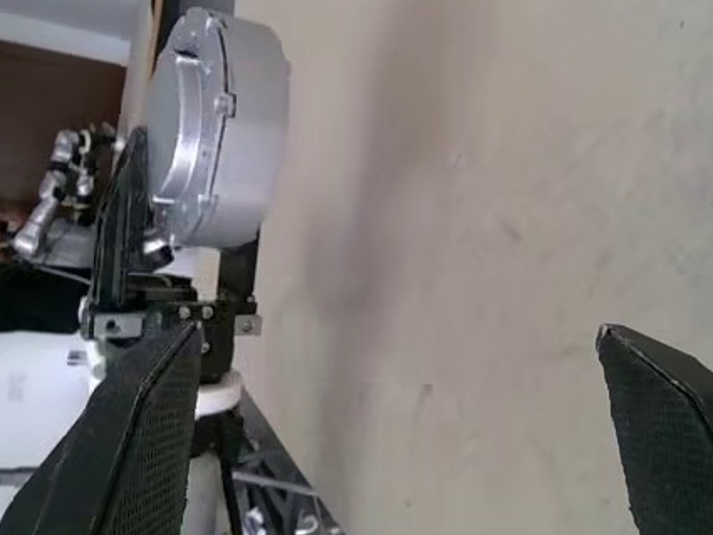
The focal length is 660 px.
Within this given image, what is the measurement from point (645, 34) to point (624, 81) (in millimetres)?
13

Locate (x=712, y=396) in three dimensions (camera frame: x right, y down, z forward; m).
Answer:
(0.042, 0.015, 0.081)

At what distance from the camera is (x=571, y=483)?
0.201 metres

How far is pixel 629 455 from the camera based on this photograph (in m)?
0.097

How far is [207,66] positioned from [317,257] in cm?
19.3

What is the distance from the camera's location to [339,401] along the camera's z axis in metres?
0.352

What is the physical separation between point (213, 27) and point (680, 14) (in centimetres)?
14.3

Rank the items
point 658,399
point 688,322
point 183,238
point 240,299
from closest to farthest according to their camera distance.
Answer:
1. point 658,399
2. point 688,322
3. point 183,238
4. point 240,299

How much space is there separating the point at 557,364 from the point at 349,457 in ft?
0.511

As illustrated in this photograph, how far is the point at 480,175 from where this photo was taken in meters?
0.250

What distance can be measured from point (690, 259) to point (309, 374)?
26.1 cm

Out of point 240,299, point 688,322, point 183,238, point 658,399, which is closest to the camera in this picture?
point 658,399

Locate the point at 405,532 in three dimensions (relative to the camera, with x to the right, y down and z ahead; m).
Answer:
(0.020, 0.110, 0.281)

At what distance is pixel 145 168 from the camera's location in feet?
0.861

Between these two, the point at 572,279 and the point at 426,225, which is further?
the point at 426,225

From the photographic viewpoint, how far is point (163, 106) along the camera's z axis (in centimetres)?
23.9

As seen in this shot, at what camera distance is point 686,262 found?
17.0 centimetres

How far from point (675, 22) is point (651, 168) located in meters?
0.039

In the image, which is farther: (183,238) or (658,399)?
(183,238)

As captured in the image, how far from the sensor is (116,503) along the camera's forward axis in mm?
66

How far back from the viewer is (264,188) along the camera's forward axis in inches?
9.27

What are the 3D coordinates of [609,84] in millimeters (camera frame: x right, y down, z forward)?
(75, -54, 196)

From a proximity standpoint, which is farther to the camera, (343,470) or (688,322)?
(343,470)
